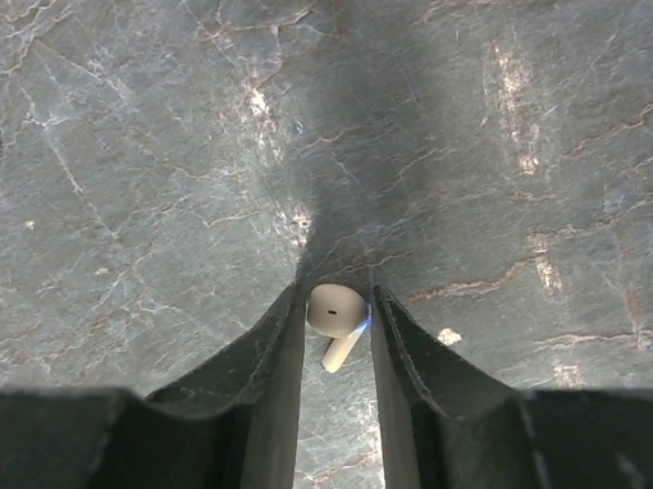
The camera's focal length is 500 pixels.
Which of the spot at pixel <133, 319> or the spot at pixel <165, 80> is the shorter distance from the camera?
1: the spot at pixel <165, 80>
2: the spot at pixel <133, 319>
1
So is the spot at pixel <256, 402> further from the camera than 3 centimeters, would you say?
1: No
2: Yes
2
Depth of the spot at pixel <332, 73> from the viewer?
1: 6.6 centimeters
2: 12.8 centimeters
2
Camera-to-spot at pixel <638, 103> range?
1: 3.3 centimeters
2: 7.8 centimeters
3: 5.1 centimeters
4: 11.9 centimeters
4
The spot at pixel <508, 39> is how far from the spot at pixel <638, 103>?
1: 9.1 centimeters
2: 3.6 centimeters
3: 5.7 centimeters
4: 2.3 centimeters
2
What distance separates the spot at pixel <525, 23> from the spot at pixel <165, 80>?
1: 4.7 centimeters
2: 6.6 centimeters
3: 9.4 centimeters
3
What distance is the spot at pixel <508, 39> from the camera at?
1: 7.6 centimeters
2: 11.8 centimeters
2
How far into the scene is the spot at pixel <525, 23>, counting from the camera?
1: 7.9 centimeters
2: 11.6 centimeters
2
